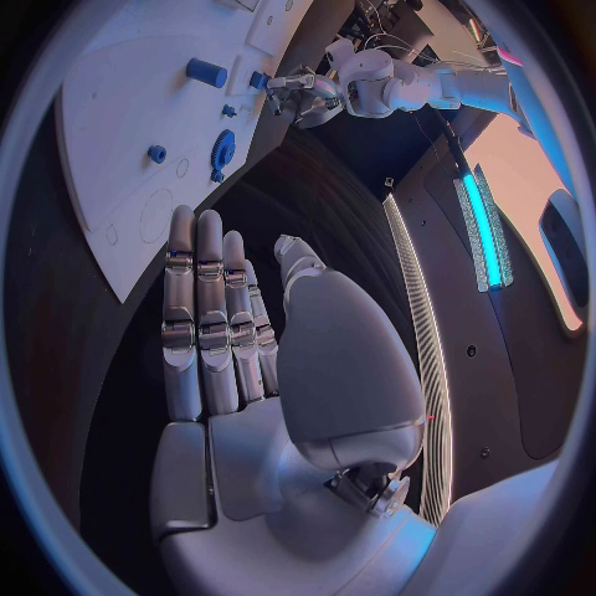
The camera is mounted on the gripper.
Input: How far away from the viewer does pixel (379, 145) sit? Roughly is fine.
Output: Pixel (379, 145) sits about 204 cm away.
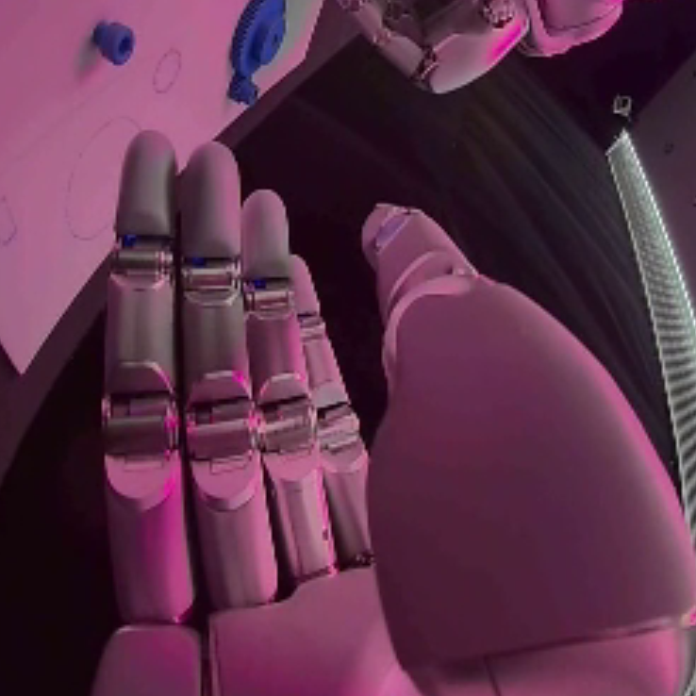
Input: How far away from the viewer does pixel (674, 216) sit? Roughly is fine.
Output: Pixel (674, 216) sits about 173 cm away.
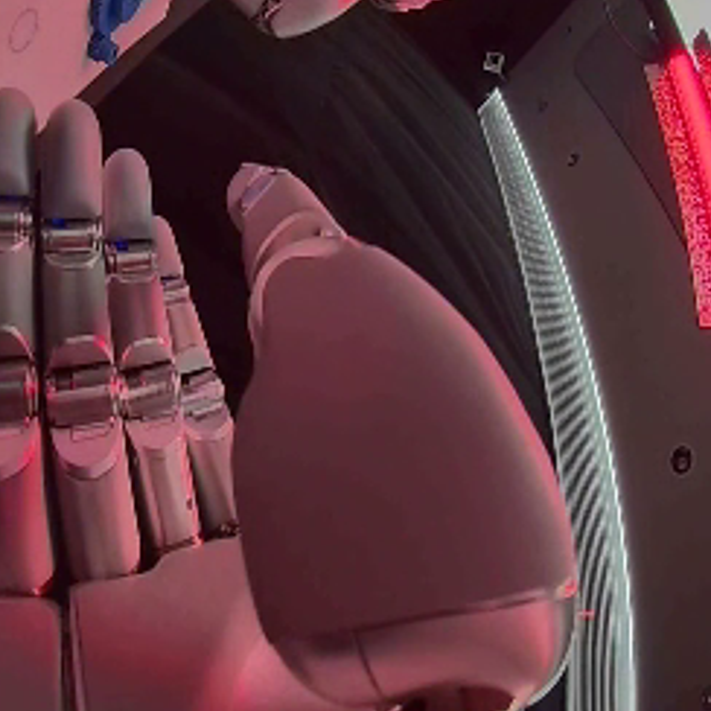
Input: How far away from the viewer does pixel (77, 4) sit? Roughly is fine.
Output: Pixel (77, 4) sits about 17 cm away.
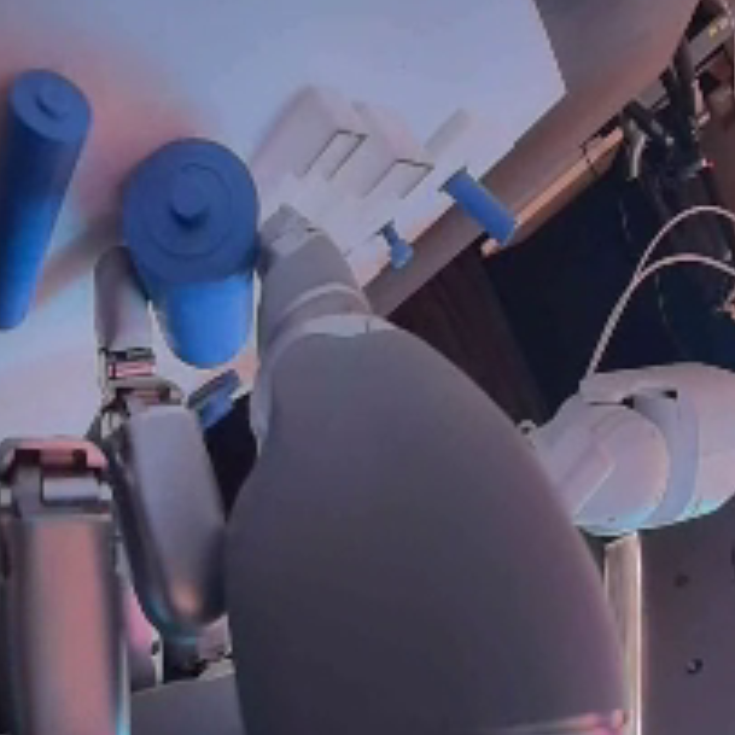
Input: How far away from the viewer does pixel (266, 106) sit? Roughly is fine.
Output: Pixel (266, 106) sits about 12 cm away.
